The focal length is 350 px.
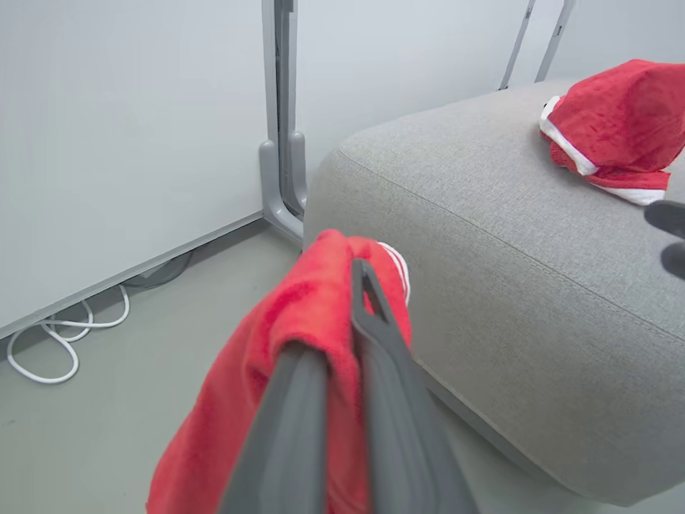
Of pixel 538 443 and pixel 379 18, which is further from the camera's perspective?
pixel 379 18

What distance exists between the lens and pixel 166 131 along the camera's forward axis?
563 millimetres

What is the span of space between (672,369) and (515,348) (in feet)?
0.407

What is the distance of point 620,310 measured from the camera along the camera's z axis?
0.291m

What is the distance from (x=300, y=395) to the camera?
0.063m

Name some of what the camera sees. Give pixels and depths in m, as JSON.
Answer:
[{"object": "cloth", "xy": [296, 314], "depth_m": 0.076}]

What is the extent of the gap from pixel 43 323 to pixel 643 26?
1.743m

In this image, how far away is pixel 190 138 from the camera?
1.965ft

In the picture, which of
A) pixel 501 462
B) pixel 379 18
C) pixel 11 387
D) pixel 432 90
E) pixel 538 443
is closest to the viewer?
pixel 538 443

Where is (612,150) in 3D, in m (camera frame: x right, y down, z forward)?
(0.290, -0.114, 0.353)

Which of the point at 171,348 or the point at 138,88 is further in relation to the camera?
the point at 171,348

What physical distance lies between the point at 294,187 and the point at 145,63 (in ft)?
1.297

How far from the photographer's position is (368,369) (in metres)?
0.069

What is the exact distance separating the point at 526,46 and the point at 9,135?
1572mm

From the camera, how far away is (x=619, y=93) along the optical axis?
0.339 metres

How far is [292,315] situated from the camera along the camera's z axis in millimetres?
76

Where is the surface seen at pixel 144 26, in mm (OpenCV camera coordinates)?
(-273, -318, 467)

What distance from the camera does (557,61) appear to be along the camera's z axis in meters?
1.242
